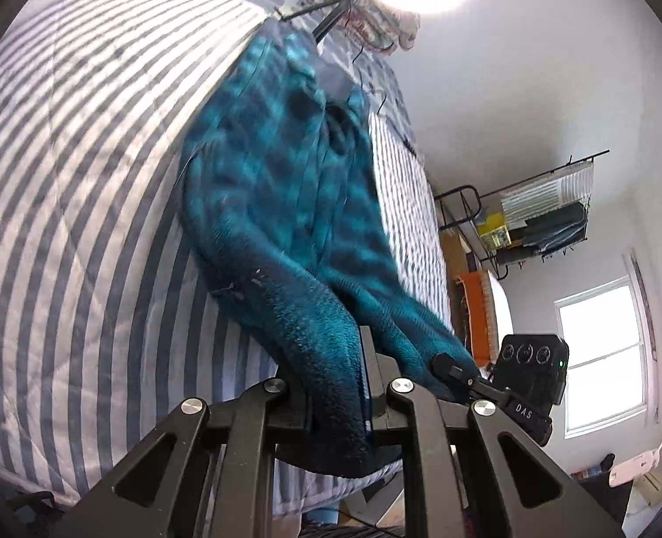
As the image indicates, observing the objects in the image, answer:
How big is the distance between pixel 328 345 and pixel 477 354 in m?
2.00

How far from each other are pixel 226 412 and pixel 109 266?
5.38 inches

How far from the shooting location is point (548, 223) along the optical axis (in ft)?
6.44

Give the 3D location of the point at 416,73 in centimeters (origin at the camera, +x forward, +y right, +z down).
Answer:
(131.7, 53.7, -124.4)

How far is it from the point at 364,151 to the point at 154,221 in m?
0.31

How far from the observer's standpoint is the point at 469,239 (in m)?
2.54

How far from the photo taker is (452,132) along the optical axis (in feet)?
5.62

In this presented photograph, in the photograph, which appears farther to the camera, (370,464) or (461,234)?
(461,234)

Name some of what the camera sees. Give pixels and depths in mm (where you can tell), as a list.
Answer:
- striped bed (85, 233)
- teal fleece jacket (292, 216): 241 mm

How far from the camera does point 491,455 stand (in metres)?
0.04

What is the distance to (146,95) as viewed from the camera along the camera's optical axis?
0.16 metres

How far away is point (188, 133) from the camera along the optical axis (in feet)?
0.60

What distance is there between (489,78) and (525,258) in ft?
6.37

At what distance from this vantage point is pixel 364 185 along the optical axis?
0.36 metres

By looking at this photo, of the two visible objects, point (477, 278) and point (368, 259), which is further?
point (477, 278)

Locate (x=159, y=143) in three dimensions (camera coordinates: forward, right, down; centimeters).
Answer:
(17.4, -14.4, -10.4)

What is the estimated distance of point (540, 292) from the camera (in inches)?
110.50
